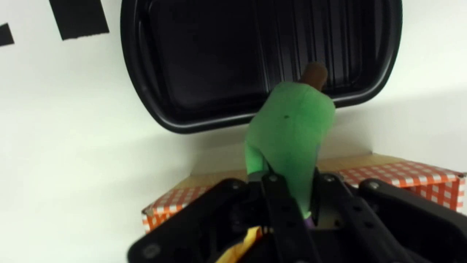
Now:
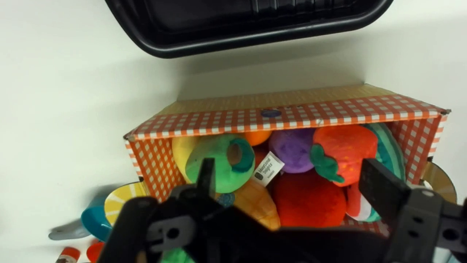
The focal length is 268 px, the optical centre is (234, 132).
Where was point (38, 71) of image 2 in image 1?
[58, 150]
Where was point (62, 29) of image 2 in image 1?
[89, 111]
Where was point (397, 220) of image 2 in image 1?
on the gripper
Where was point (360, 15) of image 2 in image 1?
[361, 92]
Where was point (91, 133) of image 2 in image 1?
[100, 212]
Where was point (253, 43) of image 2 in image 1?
hidden
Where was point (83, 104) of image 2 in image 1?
[97, 181]
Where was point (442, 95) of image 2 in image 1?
[450, 162]
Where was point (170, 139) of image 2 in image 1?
hidden
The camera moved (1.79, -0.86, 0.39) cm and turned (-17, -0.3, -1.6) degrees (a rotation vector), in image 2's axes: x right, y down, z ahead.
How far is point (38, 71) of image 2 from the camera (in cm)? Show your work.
Match in image 1: (58, 150)
Lens distortion: small
Corrected for the turn = (58, 150) rotated by (17, 0.3, 1.6) degrees = (56, 64)
Disparity in x = 56 - 38 = 18 px
Pixels from centre = 56 - 234 = -178 px
Depth = (focal length * move right - pixels from centre * move ahead) / disparity = (268 * 1.79 - (-178) * 0.39) / 18 = (479.72 - (-69.42)) / 18 = 549.14 / 18 = 30.5 cm
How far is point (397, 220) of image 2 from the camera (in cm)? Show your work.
Match in image 1: it moves with the camera, so can't triangulate
Estimated depth ~ 9.2 cm
